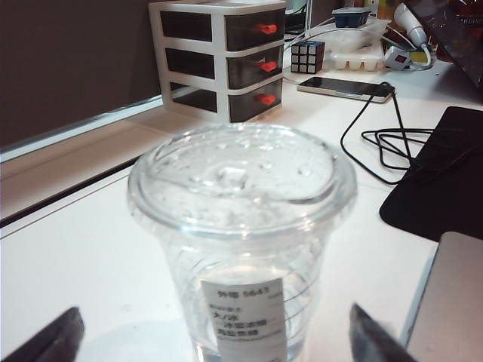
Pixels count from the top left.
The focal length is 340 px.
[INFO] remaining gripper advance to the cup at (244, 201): 43mm
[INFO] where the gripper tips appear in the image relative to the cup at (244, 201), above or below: below
